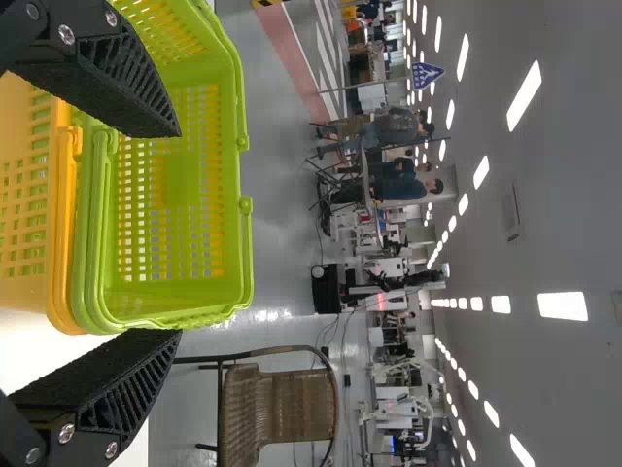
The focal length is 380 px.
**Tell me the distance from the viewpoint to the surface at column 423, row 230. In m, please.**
roughly 8.431 m

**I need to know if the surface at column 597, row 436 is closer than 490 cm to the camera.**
yes

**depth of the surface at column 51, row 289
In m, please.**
roughly 0.247 m

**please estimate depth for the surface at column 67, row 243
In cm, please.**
roughly 25.3 cm

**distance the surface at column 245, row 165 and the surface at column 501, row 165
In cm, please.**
roughly 407.6 cm

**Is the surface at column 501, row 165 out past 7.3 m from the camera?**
no

